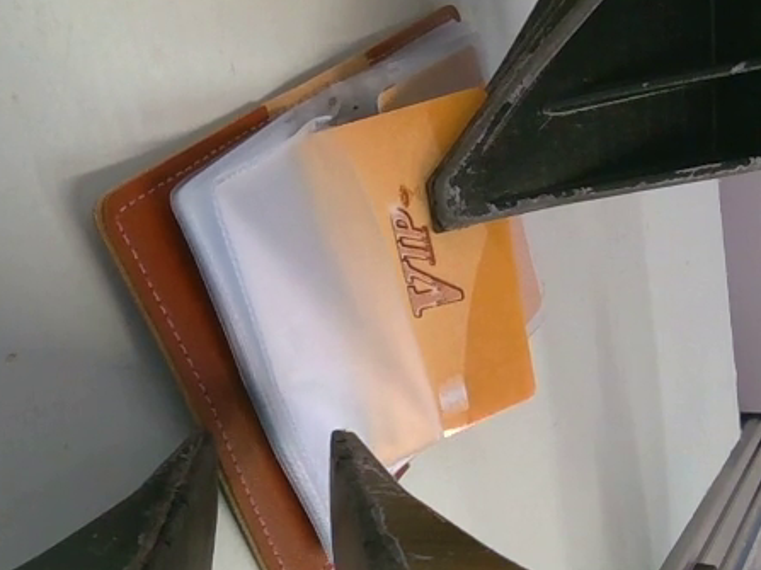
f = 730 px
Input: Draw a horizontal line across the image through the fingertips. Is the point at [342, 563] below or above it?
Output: Below
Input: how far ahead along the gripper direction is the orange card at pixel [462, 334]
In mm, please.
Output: Approximately 50 millimetres
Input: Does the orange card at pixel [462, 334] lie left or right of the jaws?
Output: Right
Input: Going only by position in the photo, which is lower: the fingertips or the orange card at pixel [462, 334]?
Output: The fingertips
